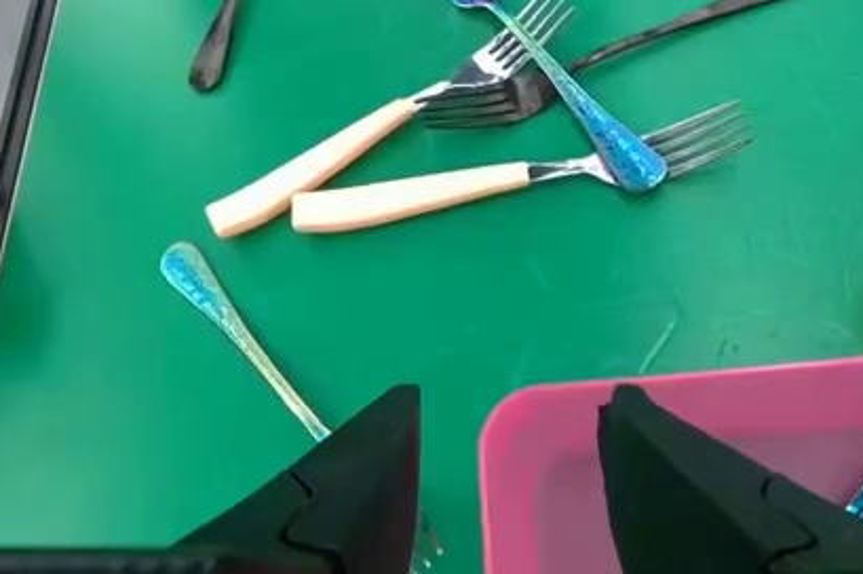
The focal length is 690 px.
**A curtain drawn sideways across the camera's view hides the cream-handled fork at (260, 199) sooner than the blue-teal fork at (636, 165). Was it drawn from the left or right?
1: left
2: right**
1

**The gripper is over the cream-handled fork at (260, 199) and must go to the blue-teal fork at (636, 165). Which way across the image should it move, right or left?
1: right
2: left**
1

